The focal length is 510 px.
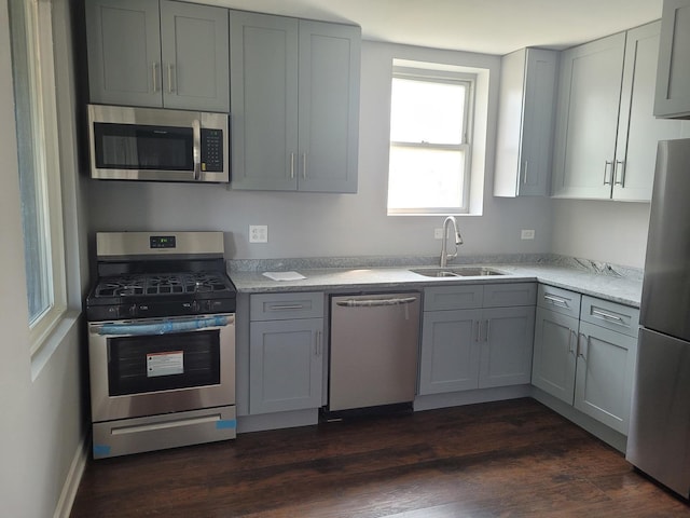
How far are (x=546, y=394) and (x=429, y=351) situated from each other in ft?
3.01

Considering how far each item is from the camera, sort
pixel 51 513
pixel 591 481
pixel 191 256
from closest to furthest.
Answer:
pixel 51 513, pixel 591 481, pixel 191 256

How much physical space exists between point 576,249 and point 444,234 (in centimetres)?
107

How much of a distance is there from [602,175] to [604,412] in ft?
4.80

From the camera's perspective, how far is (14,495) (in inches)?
57.5

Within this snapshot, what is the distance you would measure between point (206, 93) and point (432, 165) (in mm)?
1767

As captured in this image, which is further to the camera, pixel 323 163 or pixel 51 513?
pixel 323 163

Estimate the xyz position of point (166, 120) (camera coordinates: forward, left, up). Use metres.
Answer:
(2.73, 0.96, 0.74)

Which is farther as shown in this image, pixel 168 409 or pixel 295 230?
pixel 295 230

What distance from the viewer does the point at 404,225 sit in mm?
3682

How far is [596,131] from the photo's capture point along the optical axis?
328 cm

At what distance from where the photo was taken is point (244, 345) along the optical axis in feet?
9.38

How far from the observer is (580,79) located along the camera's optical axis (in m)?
3.41

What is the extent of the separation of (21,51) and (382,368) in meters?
2.41

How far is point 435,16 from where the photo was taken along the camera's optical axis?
2.89m

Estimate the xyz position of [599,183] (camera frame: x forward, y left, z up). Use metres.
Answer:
(3.26, -1.64, 0.48)

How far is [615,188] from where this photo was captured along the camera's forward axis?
3.16 metres

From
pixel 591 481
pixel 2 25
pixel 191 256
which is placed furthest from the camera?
pixel 191 256

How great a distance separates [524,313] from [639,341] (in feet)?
2.95

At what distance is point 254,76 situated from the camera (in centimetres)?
290

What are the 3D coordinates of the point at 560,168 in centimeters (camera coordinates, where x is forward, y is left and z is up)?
(357, -151, 63)

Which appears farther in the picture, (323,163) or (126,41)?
(323,163)

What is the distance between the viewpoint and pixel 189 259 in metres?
3.11
